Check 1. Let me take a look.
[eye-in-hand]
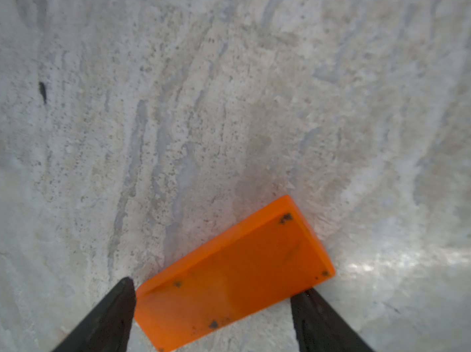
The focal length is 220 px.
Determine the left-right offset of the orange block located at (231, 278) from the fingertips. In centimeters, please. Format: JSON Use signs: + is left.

{"left_cm": -0.7}

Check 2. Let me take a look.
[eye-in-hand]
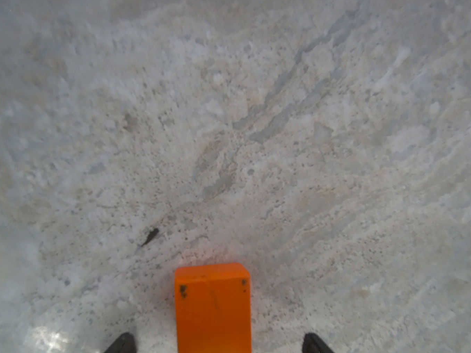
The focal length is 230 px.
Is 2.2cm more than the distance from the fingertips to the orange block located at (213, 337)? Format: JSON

{"result": true}

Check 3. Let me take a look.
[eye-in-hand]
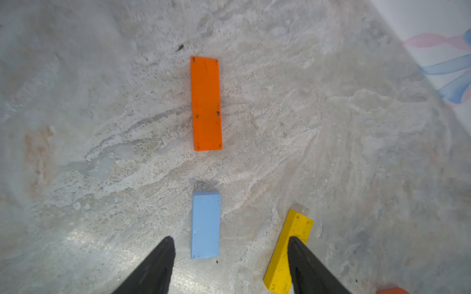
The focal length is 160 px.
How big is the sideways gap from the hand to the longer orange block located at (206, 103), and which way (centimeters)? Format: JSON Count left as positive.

{"left_cm": 2.6}

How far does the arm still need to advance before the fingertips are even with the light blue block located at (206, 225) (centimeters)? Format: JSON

{"result_cm": 5.5}

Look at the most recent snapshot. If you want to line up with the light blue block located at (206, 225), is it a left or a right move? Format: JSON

{"result": "left"}

